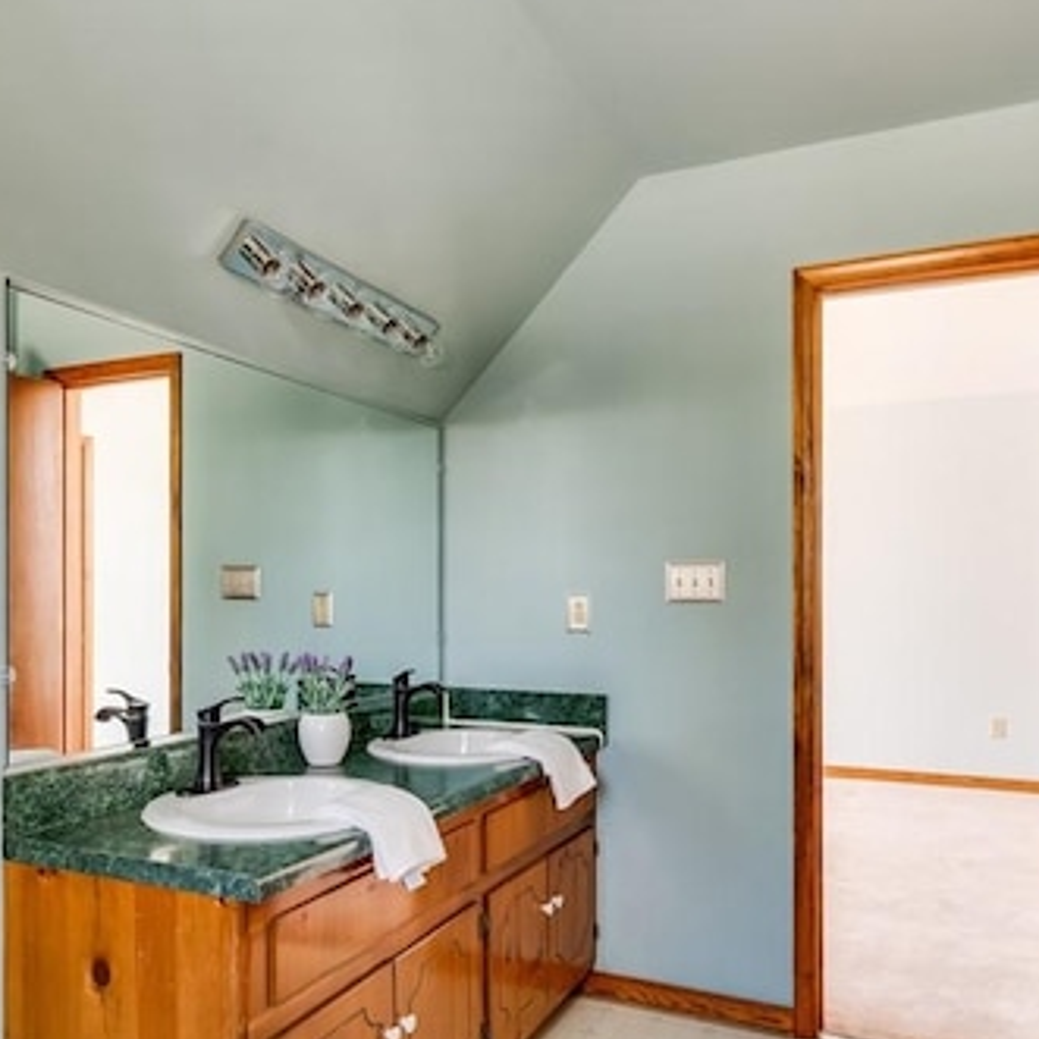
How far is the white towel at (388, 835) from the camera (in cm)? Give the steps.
Edge pixels: (341, 778), (428, 874)
Real size ≈ 22.8 cm
Size in pixels = sqrt((428 - 341)^2 + (874 - 778)^2) = 130 px
Focal length ≈ 880 px
Distance from the camera = focal length * real size / size in pixels = 880 * 22.8 / 130 = 154.3 cm
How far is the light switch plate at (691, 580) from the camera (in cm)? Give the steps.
Edge pixels: (664, 582), (726, 582)
Real size ≈ 17.6 cm
Size in pixels = 726 - 664 = 62 px
Distance from the camera = focal length * real size / size in pixels = 880 * 17.6 / 62 = 249.8 cm
